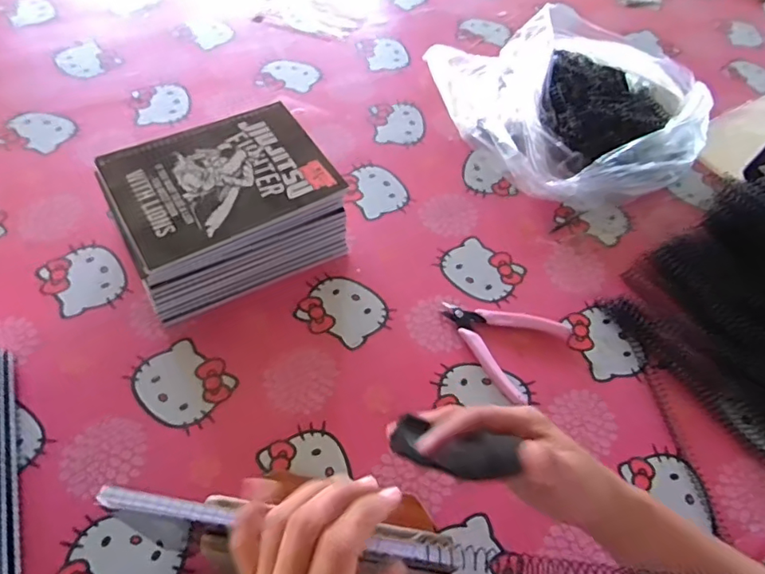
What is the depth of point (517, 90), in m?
0.656
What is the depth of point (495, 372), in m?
0.522
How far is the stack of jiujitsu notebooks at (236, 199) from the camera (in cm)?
54.4
